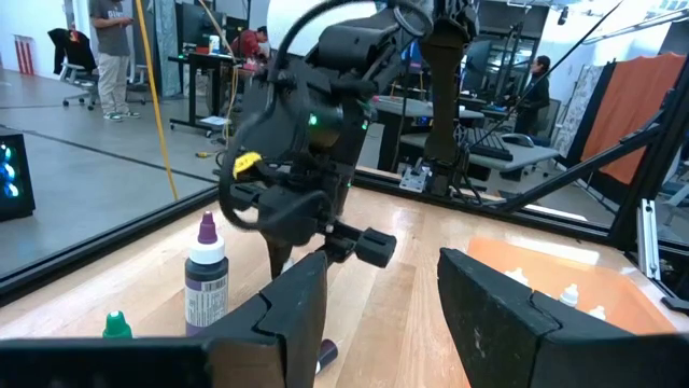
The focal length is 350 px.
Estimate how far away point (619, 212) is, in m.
0.671
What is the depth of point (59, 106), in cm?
482.9
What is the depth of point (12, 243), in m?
1.814
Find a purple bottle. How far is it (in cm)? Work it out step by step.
Pixel: (205, 281)
Endpoints: (185, 273), (228, 273)
Size in pixels = 228 - 185 = 43 px
Physical size ≈ 3.3 cm
Depth = focal length * physical size / size in pixels = 350 * 3.3 / 43 = 26.9 cm
